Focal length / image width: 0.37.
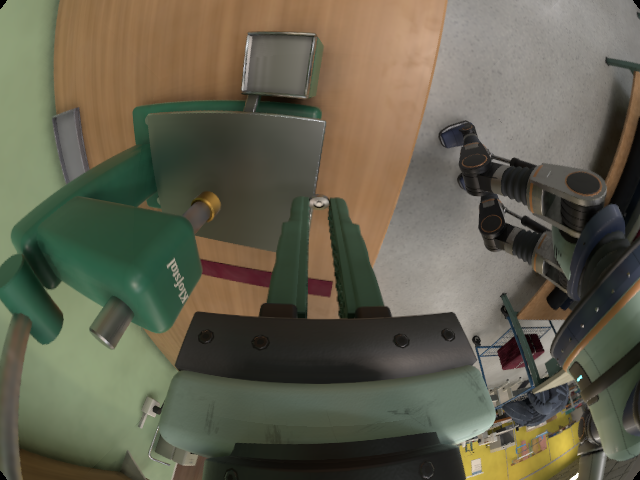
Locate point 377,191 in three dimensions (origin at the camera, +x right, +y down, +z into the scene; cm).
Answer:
(7.1, -6.0, 28.2)

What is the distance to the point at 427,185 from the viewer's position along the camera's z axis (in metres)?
1.125

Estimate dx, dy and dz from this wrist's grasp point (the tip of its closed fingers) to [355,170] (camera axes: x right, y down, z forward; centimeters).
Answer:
(4.3, -5.9, 10.3)

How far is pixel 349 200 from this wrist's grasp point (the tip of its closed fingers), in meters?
0.136

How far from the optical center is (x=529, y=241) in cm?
56.3

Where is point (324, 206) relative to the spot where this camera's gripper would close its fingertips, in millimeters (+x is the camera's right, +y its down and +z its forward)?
(4, -1, -1)

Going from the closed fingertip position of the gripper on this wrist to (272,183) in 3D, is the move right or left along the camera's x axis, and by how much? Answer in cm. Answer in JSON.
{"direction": "left", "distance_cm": 4.4}

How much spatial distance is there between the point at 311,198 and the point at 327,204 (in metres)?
0.012

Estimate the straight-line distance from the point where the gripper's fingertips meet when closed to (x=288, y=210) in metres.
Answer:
0.071

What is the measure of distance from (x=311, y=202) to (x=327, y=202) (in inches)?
0.43

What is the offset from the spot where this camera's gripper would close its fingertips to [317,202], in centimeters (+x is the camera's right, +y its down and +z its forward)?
(-0.1, -0.3, -0.4)

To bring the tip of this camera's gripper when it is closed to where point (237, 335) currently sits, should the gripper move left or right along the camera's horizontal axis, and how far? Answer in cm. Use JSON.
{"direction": "left", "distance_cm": 2.1}

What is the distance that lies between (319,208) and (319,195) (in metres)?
0.012

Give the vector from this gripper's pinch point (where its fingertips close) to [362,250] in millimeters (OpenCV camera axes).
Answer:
(21, 28, -57)

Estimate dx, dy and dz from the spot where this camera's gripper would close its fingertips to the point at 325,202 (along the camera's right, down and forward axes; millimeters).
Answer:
(5, -3, -5)

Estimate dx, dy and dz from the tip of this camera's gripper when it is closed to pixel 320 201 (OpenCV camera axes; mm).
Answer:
(1, -4, -4)

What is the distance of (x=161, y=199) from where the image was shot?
239 mm

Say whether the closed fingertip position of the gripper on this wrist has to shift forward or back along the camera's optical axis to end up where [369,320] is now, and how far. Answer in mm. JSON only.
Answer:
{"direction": "back", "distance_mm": 104}

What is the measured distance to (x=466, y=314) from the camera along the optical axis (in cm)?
170.8

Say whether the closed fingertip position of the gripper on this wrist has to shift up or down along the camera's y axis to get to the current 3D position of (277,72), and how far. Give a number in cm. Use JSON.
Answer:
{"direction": "up", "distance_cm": 12.2}
